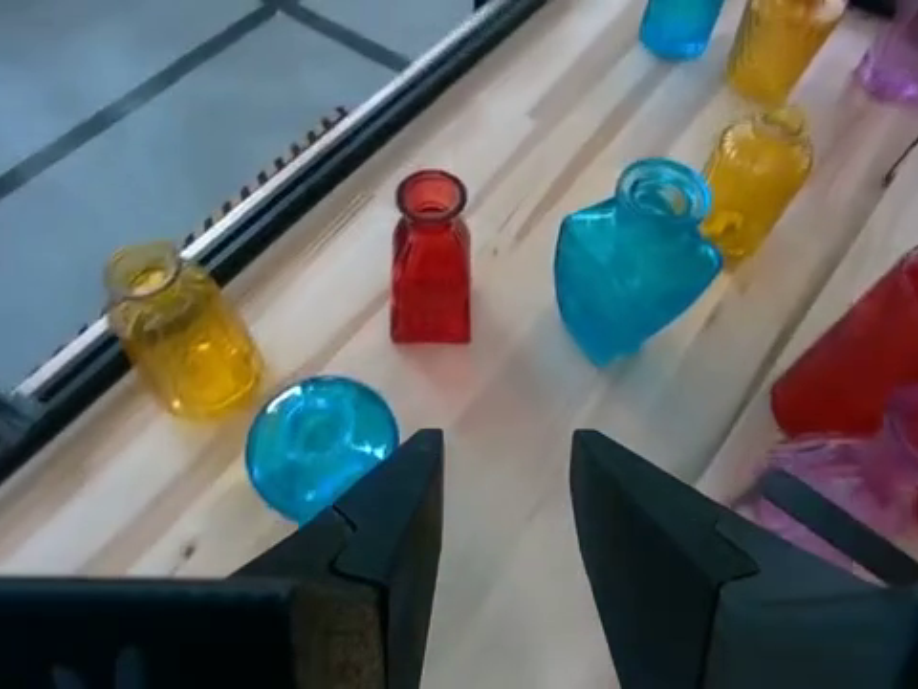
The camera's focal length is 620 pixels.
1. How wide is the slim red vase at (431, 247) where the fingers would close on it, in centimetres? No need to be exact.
4 cm
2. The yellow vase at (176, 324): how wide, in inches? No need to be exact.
2 in
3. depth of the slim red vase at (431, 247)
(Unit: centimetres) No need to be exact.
34 cm
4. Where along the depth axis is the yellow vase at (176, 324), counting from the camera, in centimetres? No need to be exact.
31 cm
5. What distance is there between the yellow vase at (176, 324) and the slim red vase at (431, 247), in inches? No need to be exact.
5 in
